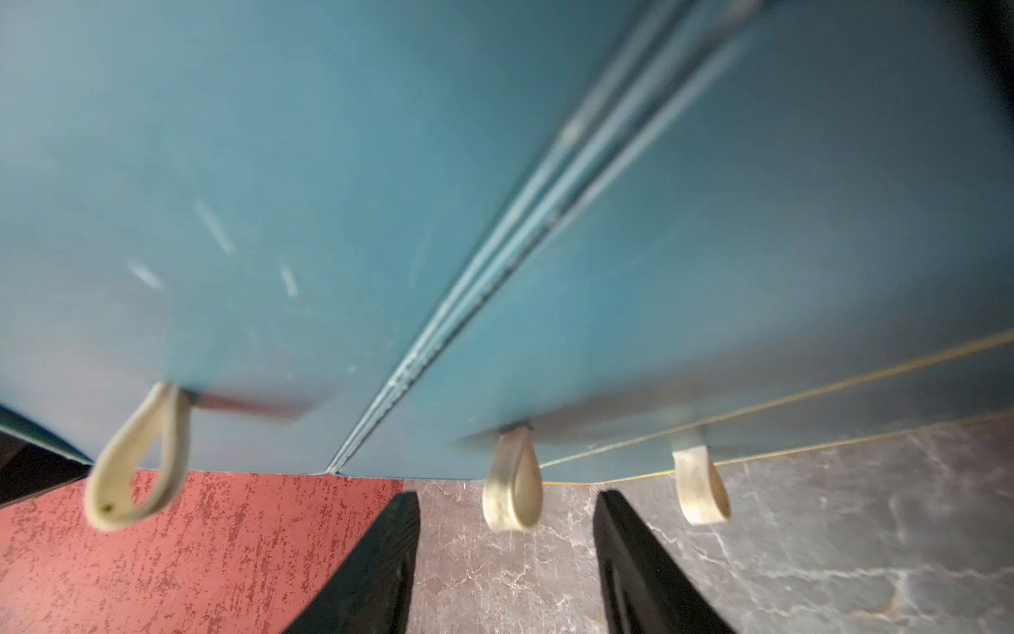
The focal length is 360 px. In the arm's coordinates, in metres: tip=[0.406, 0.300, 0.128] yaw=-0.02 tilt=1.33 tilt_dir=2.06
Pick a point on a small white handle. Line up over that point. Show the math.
Small white handle: at (160, 417)
Where the gripper would land: (762, 525)
Offset right in the image ≈ 0.016 m (measured in the arm's xy plane; from this camera angle, the point appears left of the landing spot)
Offset up in the image ≈ 0.010 m
Image right, in the arm's axes = (cos(yaw), sin(yaw)) = (cos(-0.02), sin(-0.02)) = (1.000, -0.020)
Image up, in the arm's axes = (-sin(yaw), cos(yaw)) = (0.020, 1.000)
Move = offset right · image right + offset up · image up = 0.016 · (1.000, -0.020) + 0.010 · (0.020, 1.000) = (0.016, 0.010) m
Target = tip + move = (0.406, 0.300) + (0.016, 0.010) = (0.422, 0.310) m
Distance to move = √(0.016² + 0.010²) = 0.019 m
Lined up before the move (within 0.02 m)? 0.019 < 0.02, so yes
